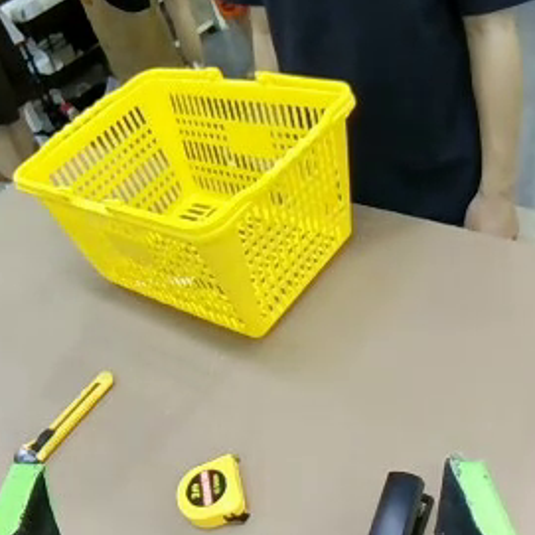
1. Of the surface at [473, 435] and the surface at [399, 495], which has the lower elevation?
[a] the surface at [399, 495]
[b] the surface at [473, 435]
b
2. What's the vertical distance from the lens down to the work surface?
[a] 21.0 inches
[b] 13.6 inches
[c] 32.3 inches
a
